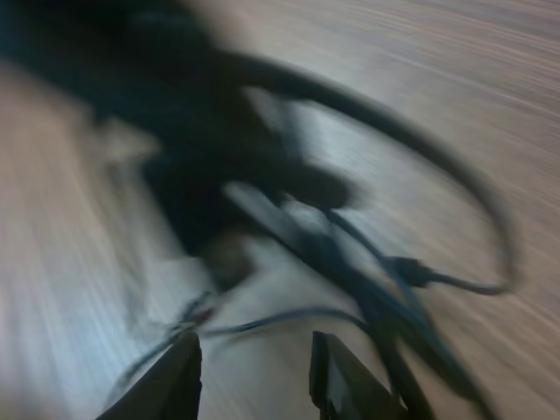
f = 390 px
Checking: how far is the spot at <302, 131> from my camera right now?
27.3 cm.
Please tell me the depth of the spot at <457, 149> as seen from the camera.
22.7 cm.
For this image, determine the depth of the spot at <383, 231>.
22.4 cm.
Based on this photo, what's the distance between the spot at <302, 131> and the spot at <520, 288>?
16.0 cm.
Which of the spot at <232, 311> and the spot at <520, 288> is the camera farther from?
The spot at <232, 311>.
